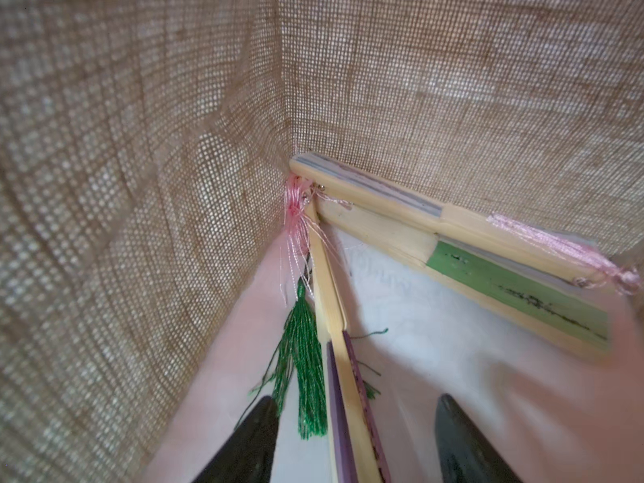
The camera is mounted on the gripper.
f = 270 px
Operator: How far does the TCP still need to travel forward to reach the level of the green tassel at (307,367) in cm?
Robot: 5.0 centimetres.
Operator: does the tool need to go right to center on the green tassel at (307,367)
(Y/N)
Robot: N.
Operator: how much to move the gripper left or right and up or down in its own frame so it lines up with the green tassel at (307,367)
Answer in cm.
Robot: Left 2.9 centimetres; down 3.9 centimetres.
